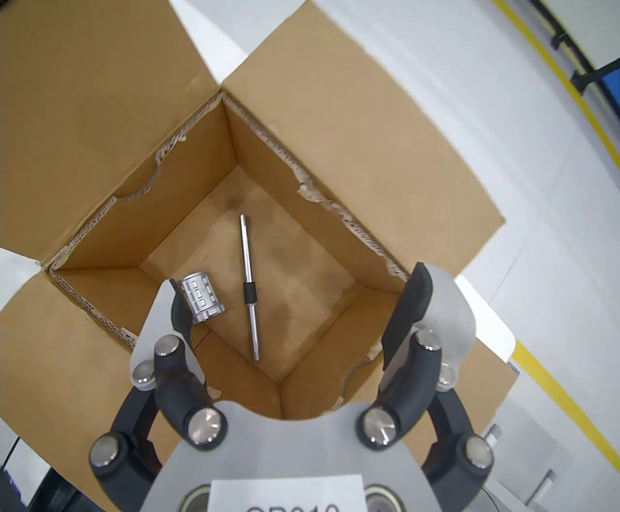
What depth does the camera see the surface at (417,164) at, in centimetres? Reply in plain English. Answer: Along the camera's viewing axis, the surface at (417,164) is 23.9 centimetres out.
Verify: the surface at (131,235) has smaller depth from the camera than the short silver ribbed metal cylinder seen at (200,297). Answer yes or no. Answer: yes
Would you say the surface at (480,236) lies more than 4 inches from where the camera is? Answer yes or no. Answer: yes
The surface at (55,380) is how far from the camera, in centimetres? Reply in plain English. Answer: The surface at (55,380) has a depth from the camera of 18.7 centimetres.
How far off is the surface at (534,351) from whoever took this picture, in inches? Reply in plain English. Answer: The surface at (534,351) has a depth from the camera of 49.3 inches.
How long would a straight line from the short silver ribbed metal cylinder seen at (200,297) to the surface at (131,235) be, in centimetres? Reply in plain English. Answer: A straight line from the short silver ribbed metal cylinder seen at (200,297) to the surface at (131,235) would be 11.3 centimetres long.
